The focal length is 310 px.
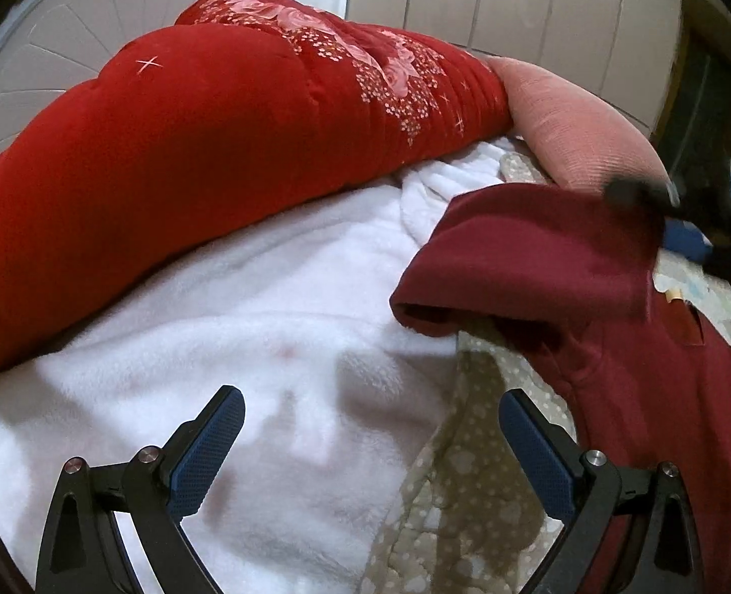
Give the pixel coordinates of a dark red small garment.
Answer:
(551, 261)

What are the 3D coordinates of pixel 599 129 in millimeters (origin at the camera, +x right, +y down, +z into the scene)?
(352, -258, 318)

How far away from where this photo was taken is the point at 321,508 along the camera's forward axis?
0.376 ft

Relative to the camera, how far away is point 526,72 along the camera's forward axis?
41.9cm

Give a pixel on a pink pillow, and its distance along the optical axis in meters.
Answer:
(576, 125), 0.334 meters

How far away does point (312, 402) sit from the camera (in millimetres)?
152

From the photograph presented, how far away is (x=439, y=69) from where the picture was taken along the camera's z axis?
33.0cm

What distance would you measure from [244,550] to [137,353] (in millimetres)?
120

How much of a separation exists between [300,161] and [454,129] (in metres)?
0.247

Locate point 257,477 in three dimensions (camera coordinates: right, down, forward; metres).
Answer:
(-0.051, 0.084, 0.121)

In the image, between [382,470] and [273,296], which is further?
[273,296]

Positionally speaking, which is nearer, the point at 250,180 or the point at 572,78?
the point at 250,180

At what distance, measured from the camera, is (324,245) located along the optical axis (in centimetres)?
24.4

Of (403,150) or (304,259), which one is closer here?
(304,259)

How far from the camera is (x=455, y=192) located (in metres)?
0.329

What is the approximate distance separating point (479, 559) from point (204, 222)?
0.805 ft

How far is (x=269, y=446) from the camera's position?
13.3 centimetres

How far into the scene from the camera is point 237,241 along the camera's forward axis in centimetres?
21.8

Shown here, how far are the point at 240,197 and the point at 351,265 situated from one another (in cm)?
9.5
